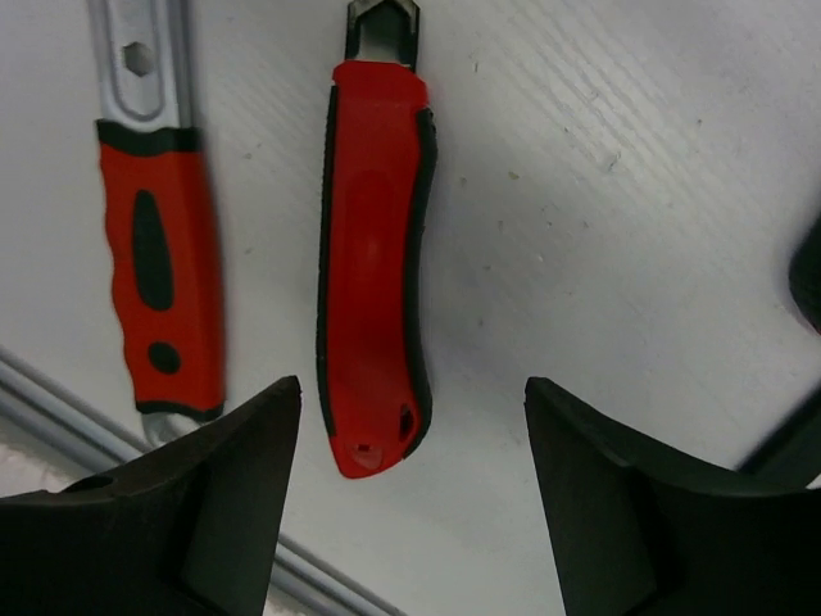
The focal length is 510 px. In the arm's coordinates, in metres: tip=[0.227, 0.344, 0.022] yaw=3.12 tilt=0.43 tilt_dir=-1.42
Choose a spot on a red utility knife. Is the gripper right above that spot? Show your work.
Red utility knife: pixel (380, 148)
Spot straight below the gripper: (415, 355)
Offset right in the picture ~ -0.009 m
Offset up in the picture ~ 0.066 m
Picture right, in the arm's axes = (cos(yaw), sin(yaw)) = (cos(3.12), sin(3.12)) = (-1.000, 0.022)
Picture up, in the arm's axes = (-sin(yaw), cos(yaw)) = (-0.022, -1.000)
Move = offset right * picture right + offset up * picture up = -0.009 * (-1.000, 0.022) + 0.066 * (-0.022, -1.000) = (0.008, -0.066) m
Target = tip + move = (0.227, 0.344) + (0.008, -0.066) = (0.235, 0.278) m
Distance to move = sqrt(0.008**2 + (-0.066)**2) = 0.066 m
Lined up (within 0.02 m)? 0.066 >= 0.02, so no
